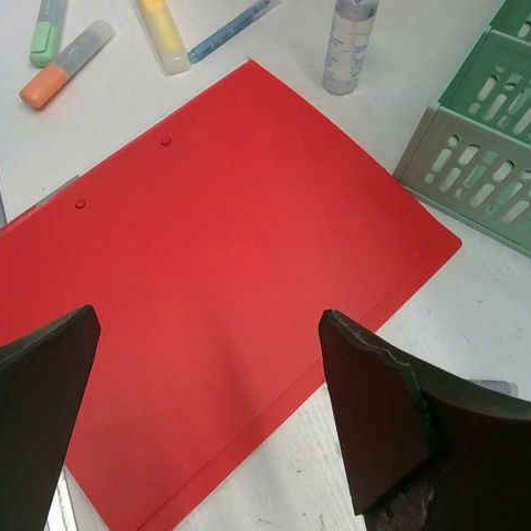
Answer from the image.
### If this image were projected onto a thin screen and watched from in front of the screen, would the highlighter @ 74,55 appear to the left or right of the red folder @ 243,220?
left

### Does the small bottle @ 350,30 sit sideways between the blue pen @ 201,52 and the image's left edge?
no

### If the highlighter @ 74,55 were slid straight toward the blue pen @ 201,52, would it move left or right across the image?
right

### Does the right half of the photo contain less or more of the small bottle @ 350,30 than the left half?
more

